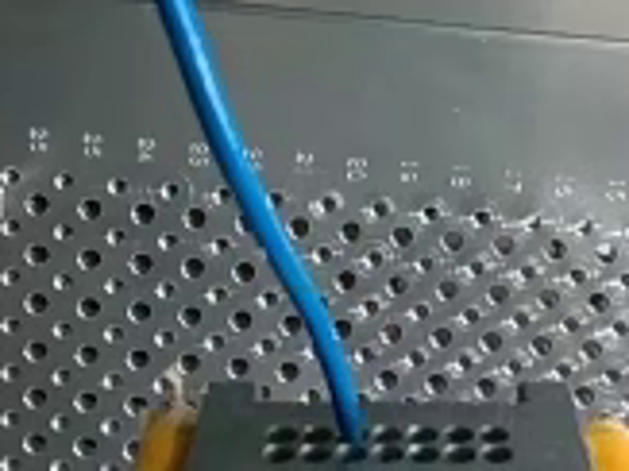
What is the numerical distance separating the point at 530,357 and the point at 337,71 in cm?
13.7

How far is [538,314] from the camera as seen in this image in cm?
45.4

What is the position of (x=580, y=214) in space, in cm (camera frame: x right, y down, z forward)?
(10.2, -0.8, 44.3)

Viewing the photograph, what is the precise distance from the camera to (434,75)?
43.1cm

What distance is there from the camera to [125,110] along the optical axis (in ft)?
1.442

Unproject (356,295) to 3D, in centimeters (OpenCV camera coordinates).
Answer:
(1.7, 2.4, 45.5)

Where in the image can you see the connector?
(391, 469)

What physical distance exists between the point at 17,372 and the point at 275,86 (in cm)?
15.7

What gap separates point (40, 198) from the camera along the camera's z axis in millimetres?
456

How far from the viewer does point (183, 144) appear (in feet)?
1.451

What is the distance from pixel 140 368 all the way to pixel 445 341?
12.3 centimetres

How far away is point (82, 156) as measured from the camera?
0.445 metres

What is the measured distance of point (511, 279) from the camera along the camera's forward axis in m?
0.451

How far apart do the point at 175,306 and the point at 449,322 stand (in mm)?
108

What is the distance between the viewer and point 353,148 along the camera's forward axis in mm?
440
